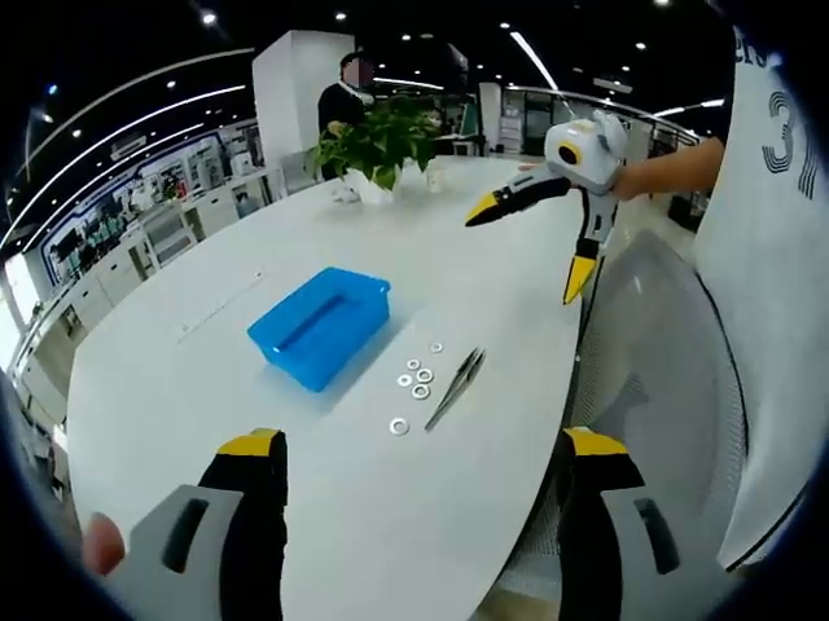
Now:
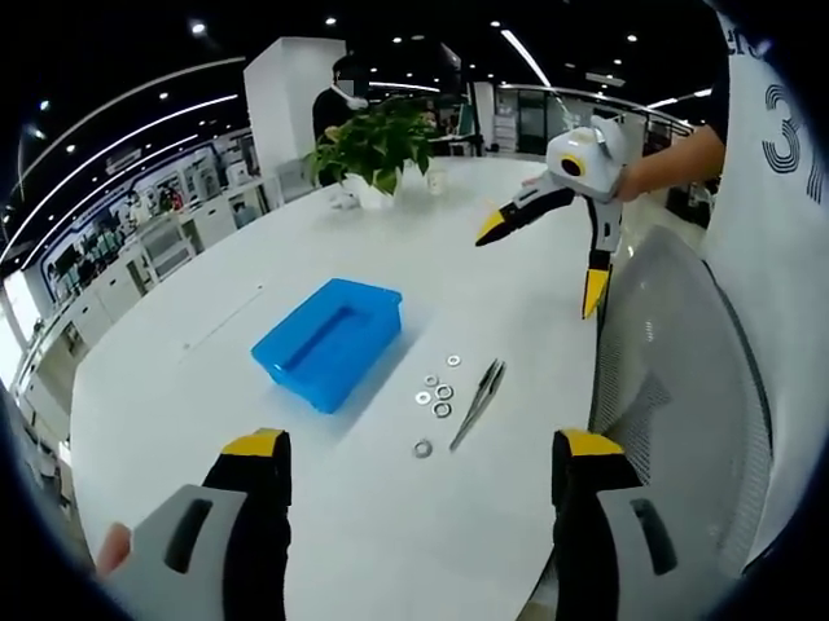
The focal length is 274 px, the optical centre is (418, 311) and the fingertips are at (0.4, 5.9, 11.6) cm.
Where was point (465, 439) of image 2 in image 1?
[441, 421]
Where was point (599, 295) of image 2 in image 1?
[583, 282]
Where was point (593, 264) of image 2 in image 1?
[580, 252]
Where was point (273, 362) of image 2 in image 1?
[268, 343]
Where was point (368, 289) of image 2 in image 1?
[360, 278]
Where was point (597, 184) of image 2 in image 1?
[594, 175]
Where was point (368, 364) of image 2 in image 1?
[356, 348]
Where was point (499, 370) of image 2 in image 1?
[478, 358]
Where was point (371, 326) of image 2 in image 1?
[360, 313]
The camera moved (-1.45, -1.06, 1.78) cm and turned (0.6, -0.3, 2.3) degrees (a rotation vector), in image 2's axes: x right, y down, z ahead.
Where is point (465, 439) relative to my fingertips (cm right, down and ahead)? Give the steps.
Same point in image 1: (441, 421)
Lens distortion: too large to triangulate
Estimated depth ≈ 23.5 cm
Right of the camera ≈ 4.4 cm
Down from the camera ≈ 12.0 cm
Offset = (right, down, depth) − fingertips = (4.4, 12.0, 23.5) − (0.4, 5.9, 11.6) = (4.0, 6.1, 11.9) cm
Between the fingers? no
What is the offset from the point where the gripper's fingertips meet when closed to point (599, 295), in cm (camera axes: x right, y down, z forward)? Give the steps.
Same point in image 1: (583, 282)
Lens distortion: too large to triangulate
Estimated depth ≈ 22.1 cm
Right of the camera ≈ 17.3 cm
Down from the camera ≈ -1.6 cm
Offset = (right, down, depth) − fingertips = (17.3, -1.6, 22.1) − (0.4, 5.9, 11.6) = (16.9, -7.5, 10.5) cm
Between the fingers? no
